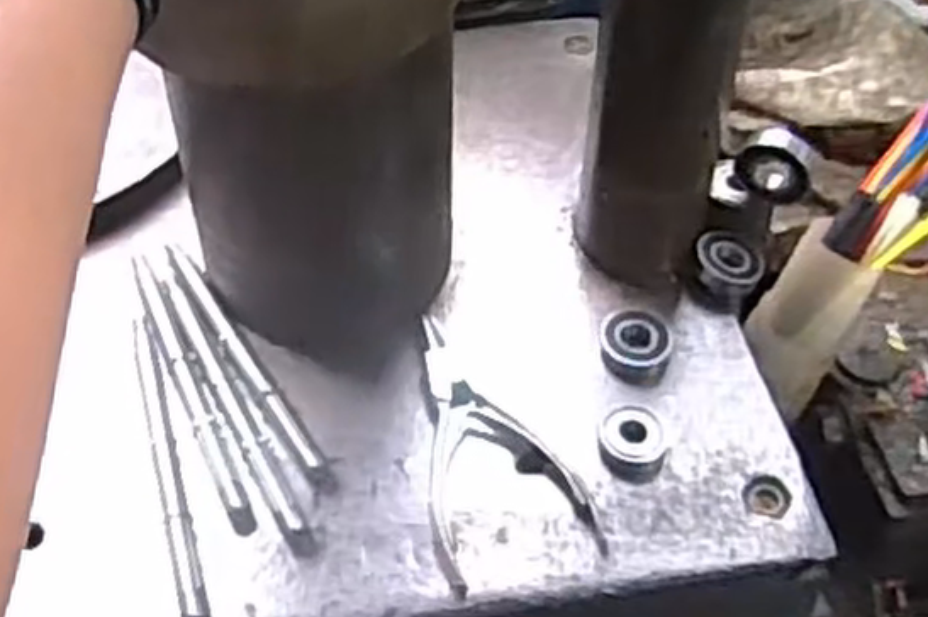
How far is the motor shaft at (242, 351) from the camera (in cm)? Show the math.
Edges: (166, 245), (319, 471)
True size across the view ≈ 13.5 cm
Size in the image = √((319 - 166)² + (471 - 245)²) = 273 px
Focal length ≈ 1190 px
Depth = focal length · true size / size in the image = 1190 · 13.5 / 273 = 58.8 cm
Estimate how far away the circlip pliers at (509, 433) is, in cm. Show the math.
Edges: (424, 316), (605, 555)
True size across the view ≈ 13.7 cm
Size in the image = √((605 - 424)² + (555 - 316)²) = 300 px
Depth = focal length · true size / size in the image = 1190 · 13.7 / 300 = 54.3 cm
